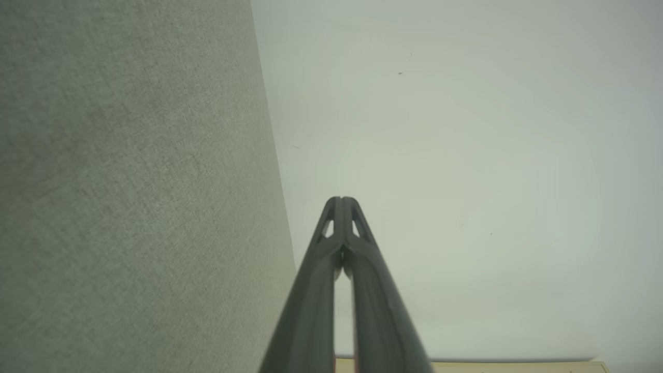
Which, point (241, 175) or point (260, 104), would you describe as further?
point (260, 104)

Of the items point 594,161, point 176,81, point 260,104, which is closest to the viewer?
point 176,81

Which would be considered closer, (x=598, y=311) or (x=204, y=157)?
(x=204, y=157)

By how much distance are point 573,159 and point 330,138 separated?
0.503 meters

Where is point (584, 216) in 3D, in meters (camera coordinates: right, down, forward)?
(0.587, 0.043, 0.557)

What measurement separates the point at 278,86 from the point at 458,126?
36.3 cm

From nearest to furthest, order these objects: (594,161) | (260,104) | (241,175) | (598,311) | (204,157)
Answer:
(204,157)
(241,175)
(260,104)
(594,161)
(598,311)

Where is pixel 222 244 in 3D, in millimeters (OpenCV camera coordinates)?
(-109, 47, 250)

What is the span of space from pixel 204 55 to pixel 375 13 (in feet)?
1.086

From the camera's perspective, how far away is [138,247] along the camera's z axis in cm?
15.1

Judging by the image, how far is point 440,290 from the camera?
0.727 metres

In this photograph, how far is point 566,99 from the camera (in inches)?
17.48

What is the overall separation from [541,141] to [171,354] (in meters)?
0.657

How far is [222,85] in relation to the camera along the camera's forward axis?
0.246 m

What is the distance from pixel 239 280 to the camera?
288 mm

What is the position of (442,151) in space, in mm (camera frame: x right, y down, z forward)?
(228, -96, 517)

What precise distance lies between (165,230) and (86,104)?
0.088 m

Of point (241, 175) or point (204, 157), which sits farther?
point (241, 175)

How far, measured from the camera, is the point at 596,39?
1.279 ft

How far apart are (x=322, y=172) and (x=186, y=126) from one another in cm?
38.9

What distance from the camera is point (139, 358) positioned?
153mm

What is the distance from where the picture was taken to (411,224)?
24.61 inches

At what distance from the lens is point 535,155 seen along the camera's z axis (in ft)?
1.639
